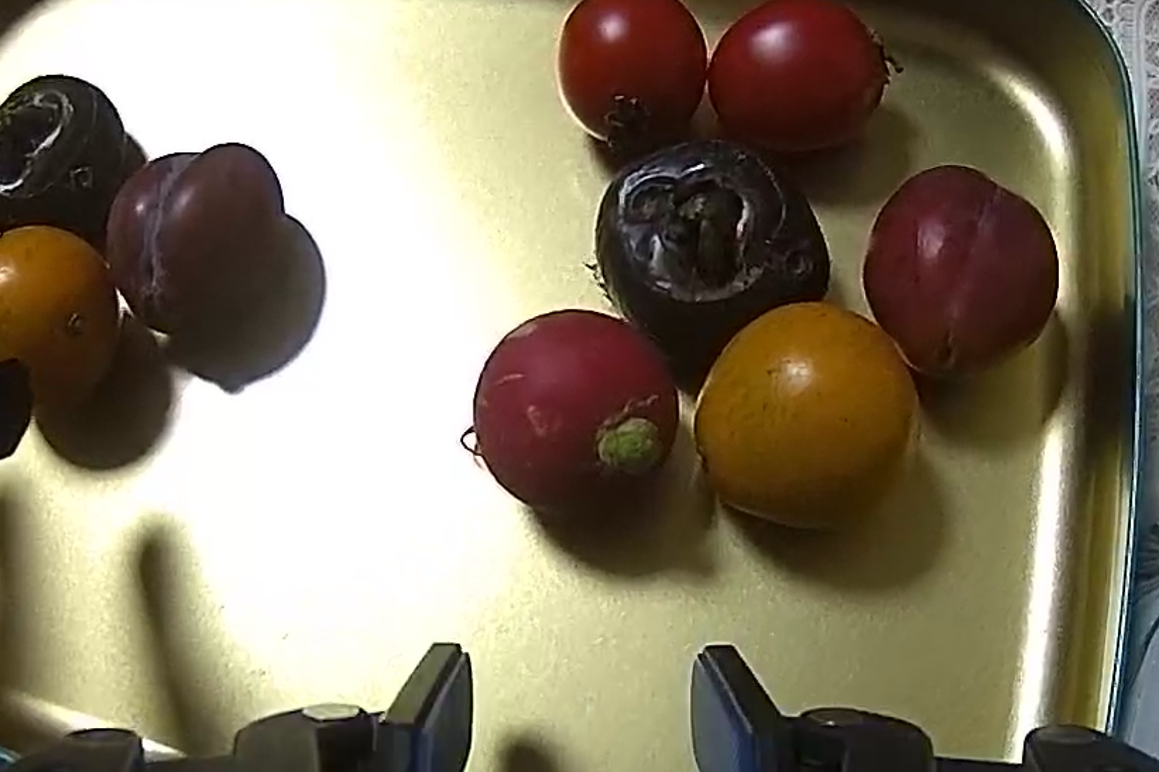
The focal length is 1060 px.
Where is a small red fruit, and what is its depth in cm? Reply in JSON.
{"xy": [572, 400], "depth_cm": 17.2}
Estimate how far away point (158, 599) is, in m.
0.201
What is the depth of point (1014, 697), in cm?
17.9
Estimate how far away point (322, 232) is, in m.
0.226
